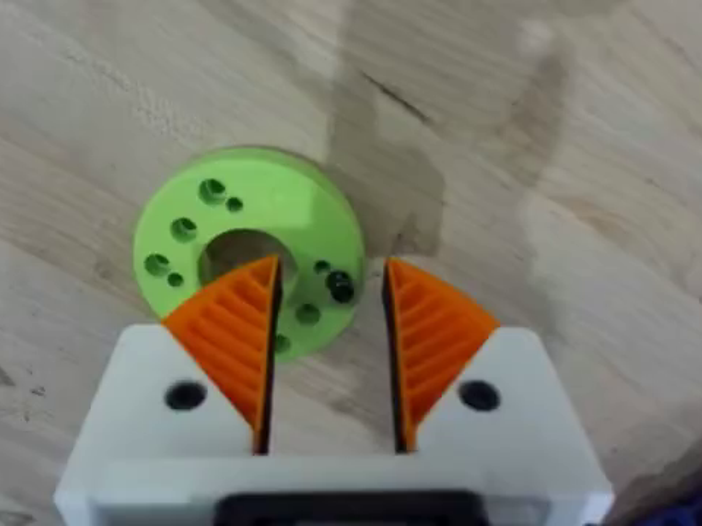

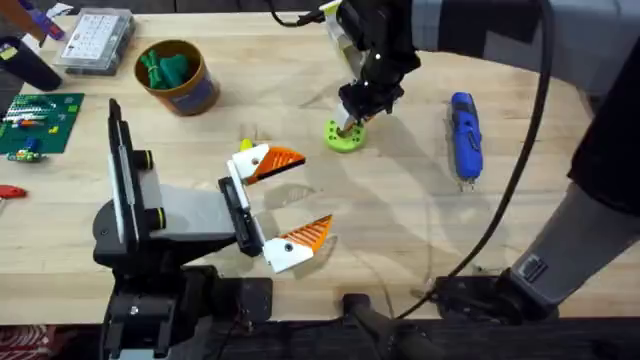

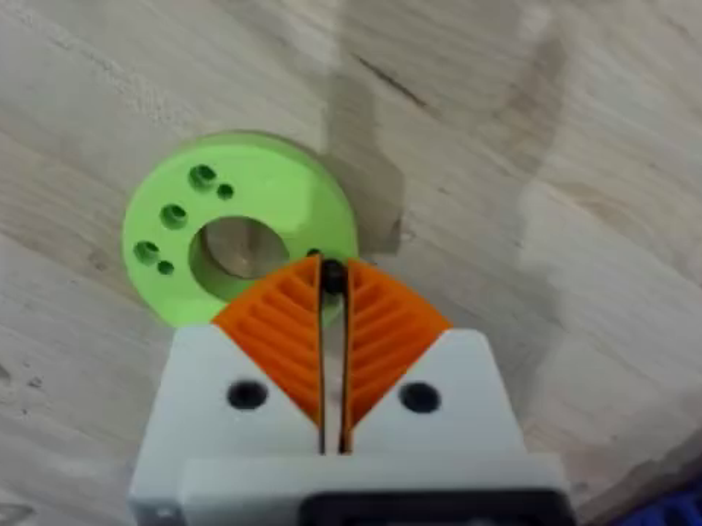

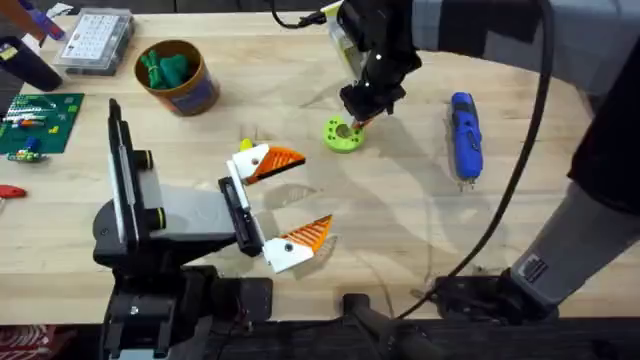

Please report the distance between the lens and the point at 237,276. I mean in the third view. Approx. 0.220m.
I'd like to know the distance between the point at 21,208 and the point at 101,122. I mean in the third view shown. Approx. 0.053m.
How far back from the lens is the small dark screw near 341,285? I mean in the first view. Approx. 0.209m.
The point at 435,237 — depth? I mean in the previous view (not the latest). Approx. 0.214m.
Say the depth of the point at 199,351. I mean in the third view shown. Approx. 0.154m.
